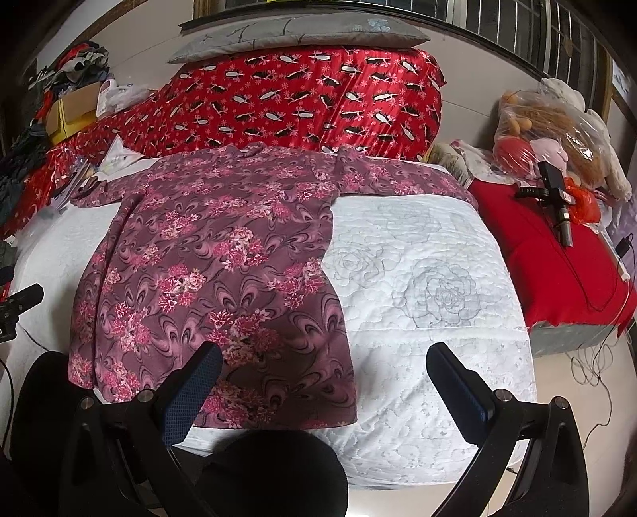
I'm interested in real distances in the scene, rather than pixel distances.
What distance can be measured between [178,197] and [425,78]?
2.036 feet

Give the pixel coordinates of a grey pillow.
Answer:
[294, 35]

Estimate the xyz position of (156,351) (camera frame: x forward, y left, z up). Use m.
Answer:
(0.189, 0.162, -0.078)

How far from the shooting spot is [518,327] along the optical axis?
227mm

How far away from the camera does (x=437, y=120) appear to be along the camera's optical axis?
0.50 meters

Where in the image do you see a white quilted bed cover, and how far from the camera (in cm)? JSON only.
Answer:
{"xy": [430, 286], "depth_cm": 25.9}

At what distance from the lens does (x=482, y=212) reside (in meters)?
0.49

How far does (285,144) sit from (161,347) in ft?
1.91

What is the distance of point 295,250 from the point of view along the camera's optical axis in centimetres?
27.0

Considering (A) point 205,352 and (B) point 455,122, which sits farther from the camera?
(B) point 455,122

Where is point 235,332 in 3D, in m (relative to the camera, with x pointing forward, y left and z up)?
(0.211, 0.081, -0.056)

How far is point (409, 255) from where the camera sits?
29.1cm

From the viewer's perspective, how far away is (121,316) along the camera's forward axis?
0.20 metres

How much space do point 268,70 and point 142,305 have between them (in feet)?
1.95

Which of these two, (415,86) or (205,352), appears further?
(415,86)

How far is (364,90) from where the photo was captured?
1.564 feet

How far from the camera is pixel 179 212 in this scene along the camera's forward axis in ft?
1.03

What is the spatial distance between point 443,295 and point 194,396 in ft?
0.84

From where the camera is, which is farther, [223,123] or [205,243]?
[223,123]
